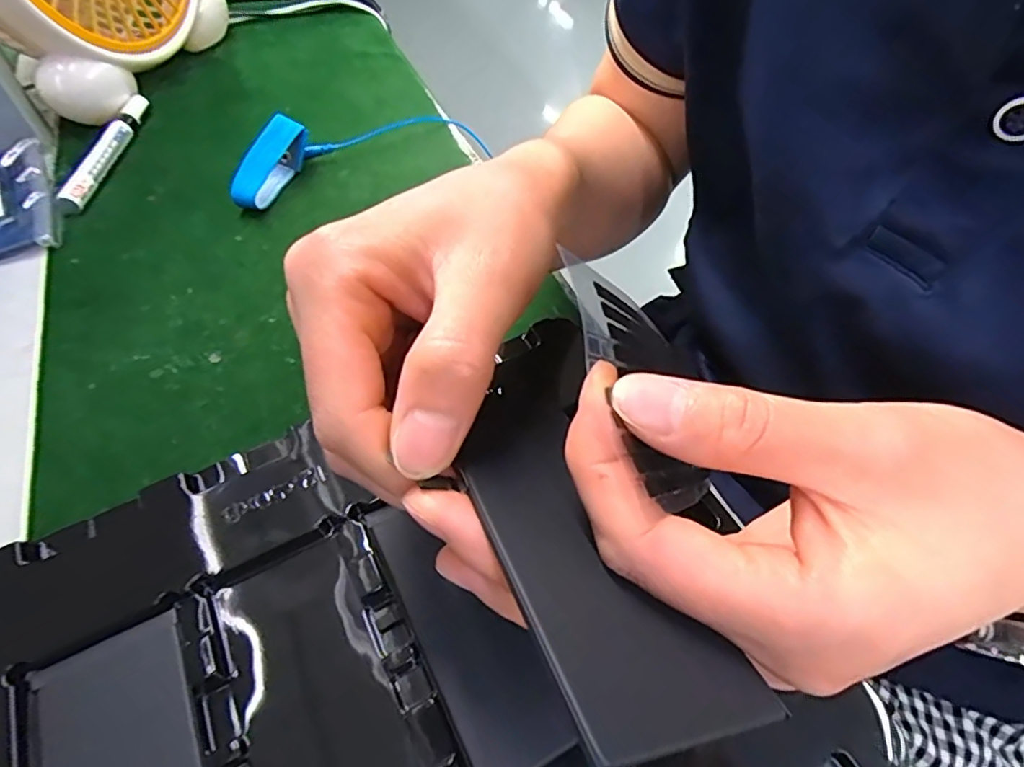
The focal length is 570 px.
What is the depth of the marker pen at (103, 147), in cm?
43.2
